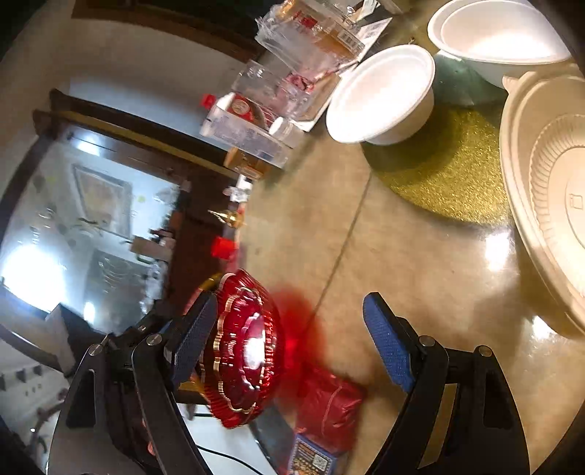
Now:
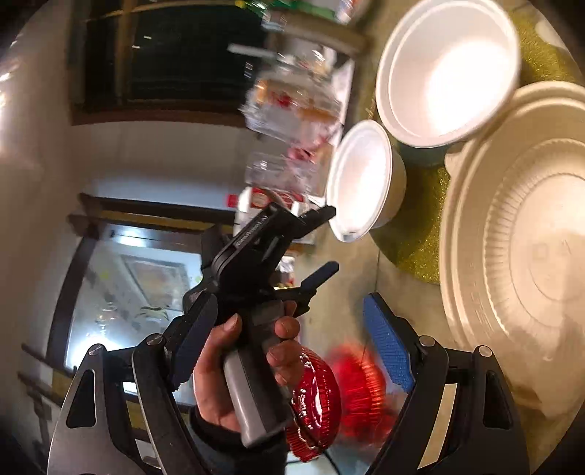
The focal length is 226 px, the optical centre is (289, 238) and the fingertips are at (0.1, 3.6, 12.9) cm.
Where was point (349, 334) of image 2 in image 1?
[306, 270]
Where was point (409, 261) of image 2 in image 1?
[414, 189]
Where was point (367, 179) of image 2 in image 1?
[382, 100]
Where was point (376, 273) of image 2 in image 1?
[358, 206]
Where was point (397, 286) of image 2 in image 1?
[386, 223]
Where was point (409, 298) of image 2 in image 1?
[401, 238]
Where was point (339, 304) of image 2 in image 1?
[298, 237]
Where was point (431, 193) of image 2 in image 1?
[454, 129]
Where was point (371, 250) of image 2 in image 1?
[358, 177]
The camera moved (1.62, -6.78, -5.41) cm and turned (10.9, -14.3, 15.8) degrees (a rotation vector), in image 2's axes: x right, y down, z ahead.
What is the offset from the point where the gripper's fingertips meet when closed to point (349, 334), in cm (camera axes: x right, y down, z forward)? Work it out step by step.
Match in image 1: (306, 270)
Lens distortion: too large to triangulate
Depth by eye ≈ 31.7 cm
Right of the camera ≈ 9.2 cm
Down from the camera ≈ 14.6 cm
From the fingertips = (right, down, depth) - fingertips = (9.2, 14.6, 31.7) - (0.1, 3.6, 12.9) = (9.1, 11.0, 18.8) cm
Between the fingers? no
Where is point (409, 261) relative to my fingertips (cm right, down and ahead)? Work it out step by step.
Match in image 1: (414, 189)
Lens distortion: too large to triangulate
Depth by eye ≈ 20.0 cm
Right of the camera ≈ 11.8 cm
Down from the camera ≈ 2.2 cm
From the fingertips = (right, down, depth) - fingertips = (11.8, 2.2, 20.0) - (0.1, 3.6, 12.9) = (11.7, -1.4, 7.1) cm
Between the fingers? no
